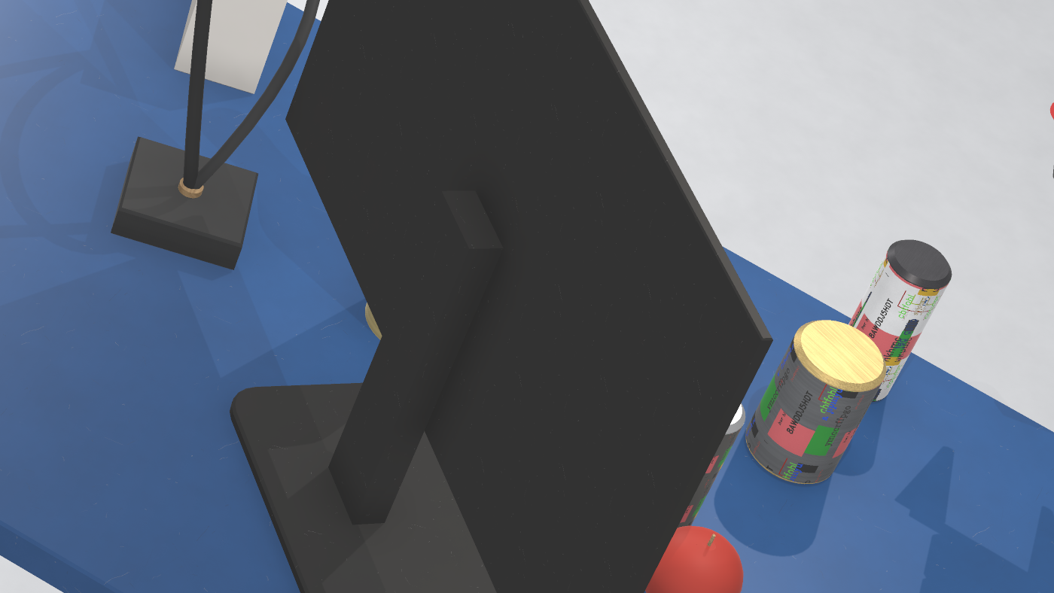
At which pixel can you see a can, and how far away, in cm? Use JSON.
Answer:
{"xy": [901, 302], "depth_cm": 266.5}

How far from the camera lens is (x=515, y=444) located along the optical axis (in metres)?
2.279

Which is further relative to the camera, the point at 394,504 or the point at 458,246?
the point at 394,504

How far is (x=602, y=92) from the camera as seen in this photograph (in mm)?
2164

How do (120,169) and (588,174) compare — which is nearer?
(588,174)

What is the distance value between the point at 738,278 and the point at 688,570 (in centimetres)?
45.9

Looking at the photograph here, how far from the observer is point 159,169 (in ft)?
8.617

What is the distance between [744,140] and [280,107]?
128.1 cm

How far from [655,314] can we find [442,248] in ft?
0.790

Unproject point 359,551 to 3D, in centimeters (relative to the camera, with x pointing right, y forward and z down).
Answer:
(-11.7, 242.7, 17.8)

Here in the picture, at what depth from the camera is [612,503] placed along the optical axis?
2165 millimetres

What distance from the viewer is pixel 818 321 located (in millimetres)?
2613

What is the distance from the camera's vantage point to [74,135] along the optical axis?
266.7 centimetres

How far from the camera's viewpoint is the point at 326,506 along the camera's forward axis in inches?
96.42

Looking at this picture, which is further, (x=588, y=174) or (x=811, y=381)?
(x=811, y=381)

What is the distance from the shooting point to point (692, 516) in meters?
2.519

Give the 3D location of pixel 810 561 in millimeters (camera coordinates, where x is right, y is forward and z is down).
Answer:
(210, 2584, 197)

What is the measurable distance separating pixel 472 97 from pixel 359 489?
30.0 cm
